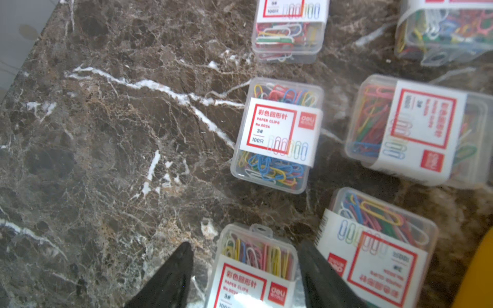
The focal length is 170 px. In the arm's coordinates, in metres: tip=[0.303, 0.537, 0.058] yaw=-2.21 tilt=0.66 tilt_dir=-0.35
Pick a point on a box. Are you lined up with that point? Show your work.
Box: pixel (375, 241)
Where the gripper would land if lowered straight down: (253, 239)
Error right in the image ~ 0.071 m
Error up in the image ~ 0.005 m
Image right, in the arm's axes = (cos(yaw), sin(yaw)) = (cos(-2.21), sin(-2.21)) = (-0.597, -0.803)
Image up, in the arm's axes = (-sin(yaw), cos(yaw)) = (0.803, -0.597)
Move = error right * image right + error up * image up = 0.071 * (-0.597, -0.803) + 0.005 * (0.803, -0.597) = (-0.038, -0.060) m
Goal = tip + move = (0.303, 0.537) + (-0.038, -0.060) = (0.265, 0.477) m
Length of the move = sqrt((-0.038)**2 + (-0.060)**2) = 0.071 m
Lined up (within 0.02 m)? 0.071 >= 0.02, so no
